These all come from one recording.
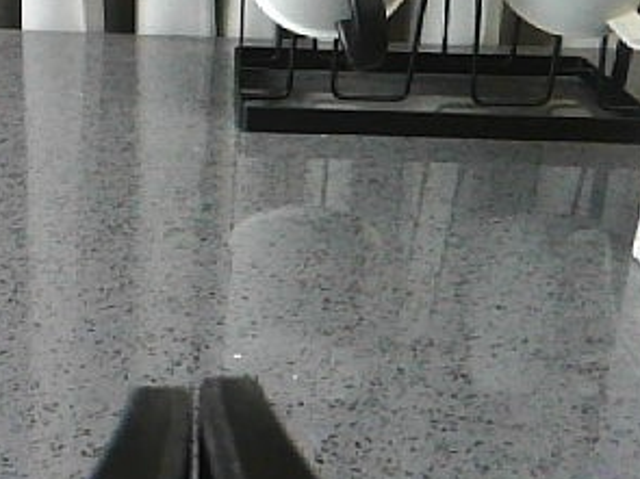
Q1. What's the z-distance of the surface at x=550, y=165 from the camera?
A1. 54.8 centimetres

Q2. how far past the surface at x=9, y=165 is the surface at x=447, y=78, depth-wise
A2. 16.5 centimetres

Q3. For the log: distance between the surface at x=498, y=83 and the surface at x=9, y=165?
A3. 31.5 centimetres

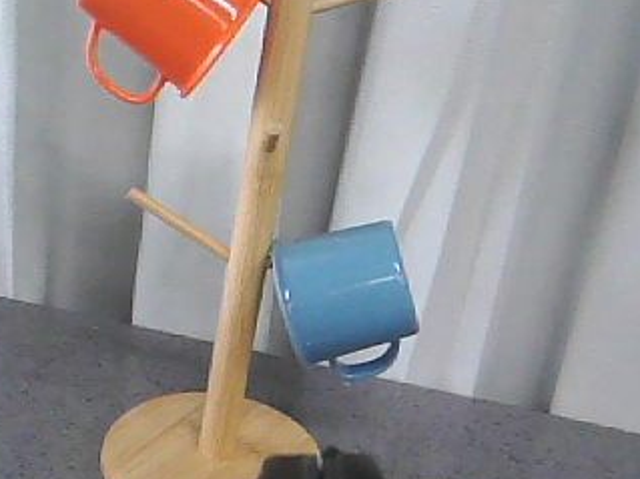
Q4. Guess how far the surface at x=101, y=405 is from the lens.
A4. 61.3 centimetres

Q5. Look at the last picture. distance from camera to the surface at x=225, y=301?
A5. 53.6 centimetres

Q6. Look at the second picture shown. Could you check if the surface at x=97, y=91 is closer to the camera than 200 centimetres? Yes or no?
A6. yes

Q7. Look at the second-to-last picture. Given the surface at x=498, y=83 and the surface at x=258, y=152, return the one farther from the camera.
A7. the surface at x=498, y=83

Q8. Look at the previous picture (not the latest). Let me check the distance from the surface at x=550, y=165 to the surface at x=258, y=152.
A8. 14.5 centimetres

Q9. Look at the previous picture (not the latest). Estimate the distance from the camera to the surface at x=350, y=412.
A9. 33.4 centimetres

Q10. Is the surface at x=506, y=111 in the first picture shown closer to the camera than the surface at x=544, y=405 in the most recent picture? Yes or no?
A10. yes

